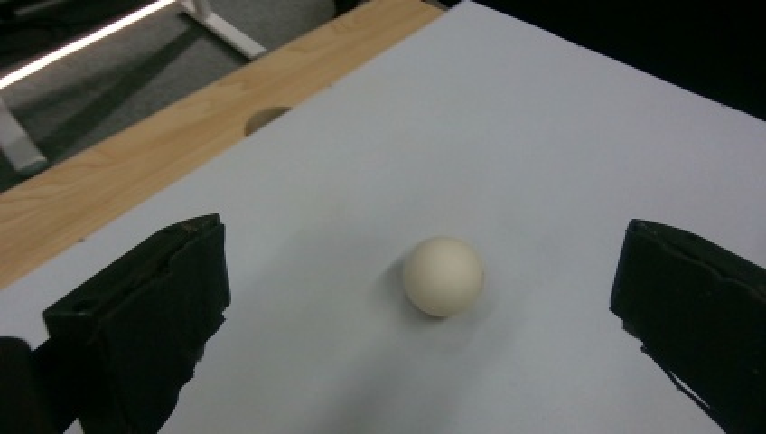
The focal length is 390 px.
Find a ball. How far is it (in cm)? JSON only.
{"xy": [443, 275], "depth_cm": 18.3}
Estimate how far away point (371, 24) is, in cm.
41.0
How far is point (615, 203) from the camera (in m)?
0.256
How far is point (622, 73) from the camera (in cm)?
33.8
